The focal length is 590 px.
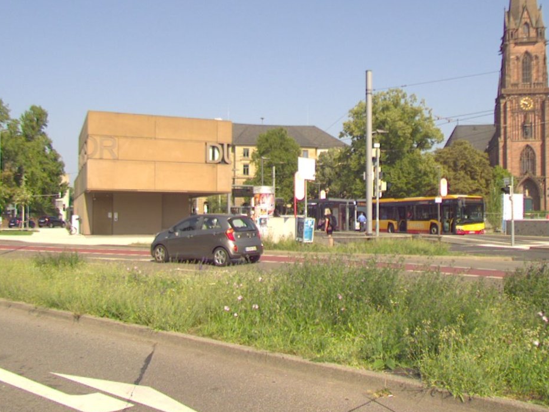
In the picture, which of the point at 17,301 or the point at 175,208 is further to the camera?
the point at 175,208

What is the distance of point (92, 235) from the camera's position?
3953 centimetres

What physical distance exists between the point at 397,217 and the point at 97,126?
24080mm

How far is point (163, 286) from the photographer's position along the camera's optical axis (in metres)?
9.42

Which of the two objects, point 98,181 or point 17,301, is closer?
point 17,301

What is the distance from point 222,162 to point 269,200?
10.1 meters

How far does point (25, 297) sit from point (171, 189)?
29091mm

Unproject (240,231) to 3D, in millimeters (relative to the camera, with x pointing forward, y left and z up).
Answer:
(16357, 922, -689)

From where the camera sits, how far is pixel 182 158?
38082 millimetres

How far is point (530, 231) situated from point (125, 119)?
32411 millimetres

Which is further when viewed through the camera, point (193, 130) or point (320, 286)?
point (193, 130)

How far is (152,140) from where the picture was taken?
37.4 m

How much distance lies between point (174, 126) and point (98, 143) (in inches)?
188

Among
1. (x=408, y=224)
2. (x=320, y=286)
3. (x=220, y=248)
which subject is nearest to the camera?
(x=320, y=286)

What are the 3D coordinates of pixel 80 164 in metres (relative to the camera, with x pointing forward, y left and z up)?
(43.62, 14.21, 2.95)

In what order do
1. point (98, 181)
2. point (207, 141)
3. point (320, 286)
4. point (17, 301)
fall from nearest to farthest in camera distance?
point (320, 286)
point (17, 301)
point (98, 181)
point (207, 141)

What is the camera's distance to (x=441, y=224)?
137 ft

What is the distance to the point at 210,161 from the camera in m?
39.1

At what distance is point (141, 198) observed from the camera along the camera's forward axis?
133 ft

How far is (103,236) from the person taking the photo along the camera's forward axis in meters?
39.8

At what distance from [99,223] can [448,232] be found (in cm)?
2427

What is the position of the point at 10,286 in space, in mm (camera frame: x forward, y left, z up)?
(9222, 4058, -1203)

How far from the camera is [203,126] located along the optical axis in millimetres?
38657
